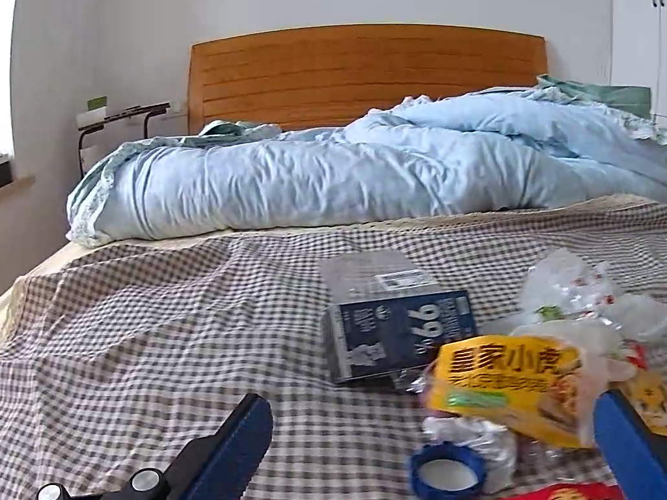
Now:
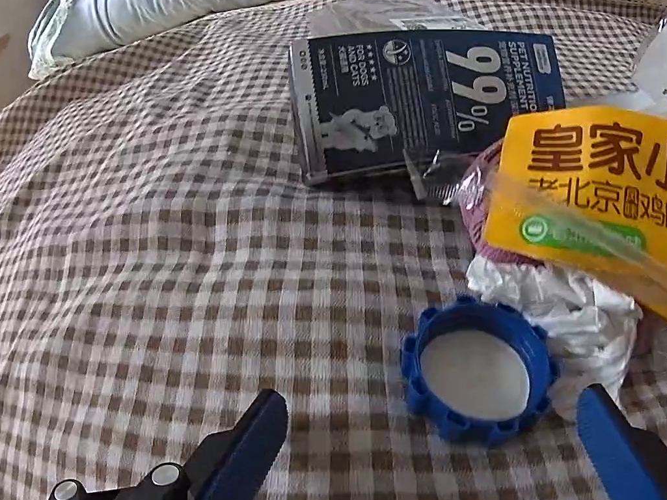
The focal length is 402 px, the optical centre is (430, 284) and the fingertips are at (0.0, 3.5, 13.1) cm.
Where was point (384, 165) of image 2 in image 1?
[379, 373]
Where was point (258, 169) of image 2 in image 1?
[302, 371]
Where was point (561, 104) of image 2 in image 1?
[470, 332]
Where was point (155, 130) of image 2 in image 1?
[225, 335]
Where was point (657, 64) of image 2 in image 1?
[530, 293]
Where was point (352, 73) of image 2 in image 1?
[361, 325]
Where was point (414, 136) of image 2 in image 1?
[393, 357]
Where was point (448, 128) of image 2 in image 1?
[411, 352]
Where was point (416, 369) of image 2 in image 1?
[415, 476]
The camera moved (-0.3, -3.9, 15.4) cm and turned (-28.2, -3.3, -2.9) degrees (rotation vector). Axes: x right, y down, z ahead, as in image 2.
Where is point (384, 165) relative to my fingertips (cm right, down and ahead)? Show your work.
Match in image 1: (379, 373)
Lens distortion: small
Without the rotation = (379, 373) rotated by (28.2, 3.3, 2.9) degrees = (403, 169)
Disparity in x = 403 − 384 = 19 px
Pixels from centre = 403 − 430 = -27 px
Depth = (focal length × move right − pixels from centre × move ahead) ÷ disparity = (402 × (-0.3) − (-27) × 15.4) ÷ 19 = (-120.6 − (-415.8)) ÷ 19 = 295.2 ÷ 19 = 15.5 cm
Right of the camera ≈ -1.8 cm
Down from the camera ≈ -4.8 cm
Offset = (right, down, depth) − fingertips = (-1.8, -4.8, 15.5) − (0.0, 3.5, 13.1) = (-1.8, -8.3, 2.4) cm
Between the fingers? no
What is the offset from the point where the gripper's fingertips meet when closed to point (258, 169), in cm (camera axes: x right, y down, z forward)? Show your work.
Match in image 1: (302, 371)
Lens distortion: too large to triangulate
Depth by eye ≈ 19.9 cm
Right of the camera ≈ -9.4 cm
Down from the camera ≈ -6.3 cm
Offset = (right, down, depth) − fingertips = (-9.4, -6.3, 19.9) − (0.0, 3.5, 13.1) = (-9.4, -9.8, 6.8) cm
Between the fingers? no
